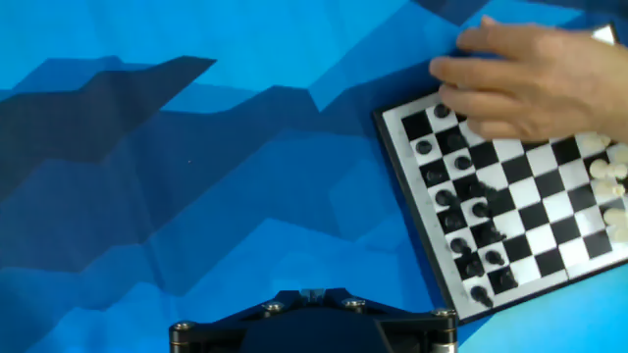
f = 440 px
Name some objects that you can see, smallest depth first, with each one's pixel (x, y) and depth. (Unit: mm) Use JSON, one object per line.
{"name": "white chess piece", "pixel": [599, 169], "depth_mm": 383}
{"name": "black chess piece", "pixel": [441, 110], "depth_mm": 385}
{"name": "black chess piece", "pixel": [455, 141], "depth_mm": 385}
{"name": "black chess piece", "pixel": [476, 189], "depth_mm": 386}
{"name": "black chess piece", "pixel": [480, 209], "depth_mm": 386}
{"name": "black chess piece", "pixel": [462, 163], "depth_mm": 387}
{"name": "black chess piece", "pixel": [423, 147], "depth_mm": 387}
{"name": "black chess piece", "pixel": [445, 197], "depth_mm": 388}
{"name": "black chess piece", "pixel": [431, 176], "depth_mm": 388}
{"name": "black chess piece", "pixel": [490, 234], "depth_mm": 388}
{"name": "black chess piece", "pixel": [451, 222], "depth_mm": 389}
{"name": "black chess piece", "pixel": [493, 257], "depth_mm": 389}
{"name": "black chess piece", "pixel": [457, 245], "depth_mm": 390}
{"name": "black chess piece", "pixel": [474, 268], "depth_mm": 390}
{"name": "black and white chessboard", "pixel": [501, 225], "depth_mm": 390}
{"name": "black chess piece", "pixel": [507, 280], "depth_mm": 391}
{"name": "black chess piece", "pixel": [478, 293], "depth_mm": 391}

